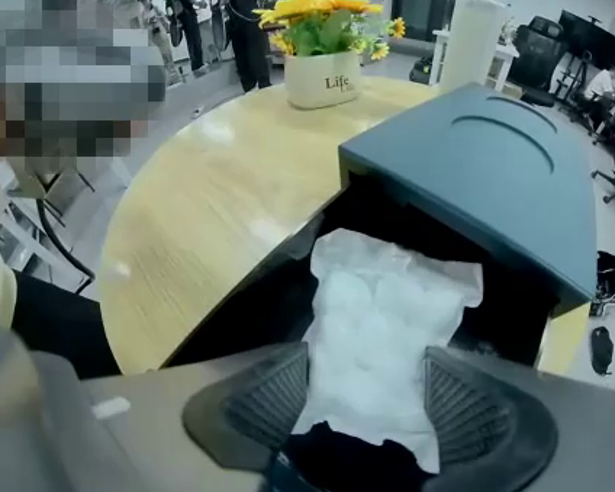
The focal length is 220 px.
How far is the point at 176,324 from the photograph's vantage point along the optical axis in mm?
152

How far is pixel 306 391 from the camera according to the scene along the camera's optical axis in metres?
0.099

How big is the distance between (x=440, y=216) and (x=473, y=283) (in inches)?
1.62

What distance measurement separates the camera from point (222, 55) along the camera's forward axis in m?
3.047

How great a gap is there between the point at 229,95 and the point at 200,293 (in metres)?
3.544

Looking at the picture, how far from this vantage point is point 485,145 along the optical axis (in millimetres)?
104

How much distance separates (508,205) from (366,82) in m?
0.421

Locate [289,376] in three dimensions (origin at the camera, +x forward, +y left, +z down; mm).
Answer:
(86, 10, 54)

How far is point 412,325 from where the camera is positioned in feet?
0.313

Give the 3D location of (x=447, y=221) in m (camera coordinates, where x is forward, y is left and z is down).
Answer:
(0.091, -0.067, -0.012)

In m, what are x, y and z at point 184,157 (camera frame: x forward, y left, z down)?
(0.293, 0.178, -0.121)

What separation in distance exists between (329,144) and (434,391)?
0.830 feet

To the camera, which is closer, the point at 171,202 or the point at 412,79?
the point at 171,202

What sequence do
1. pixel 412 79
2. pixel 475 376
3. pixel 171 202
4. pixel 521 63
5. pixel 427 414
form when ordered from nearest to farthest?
pixel 475 376, pixel 427 414, pixel 171 202, pixel 521 63, pixel 412 79

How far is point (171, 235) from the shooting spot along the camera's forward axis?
0.207m

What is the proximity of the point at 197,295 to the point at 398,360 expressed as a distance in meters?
0.144

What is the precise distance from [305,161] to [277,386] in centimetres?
21.0

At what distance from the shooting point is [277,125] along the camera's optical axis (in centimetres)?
29.6

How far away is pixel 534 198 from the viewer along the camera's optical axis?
0.075 meters

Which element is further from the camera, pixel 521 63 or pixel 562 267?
pixel 521 63

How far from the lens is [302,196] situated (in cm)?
20.0

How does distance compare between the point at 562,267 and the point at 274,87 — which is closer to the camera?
the point at 562,267

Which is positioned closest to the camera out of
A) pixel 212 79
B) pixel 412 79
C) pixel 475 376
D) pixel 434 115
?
pixel 475 376
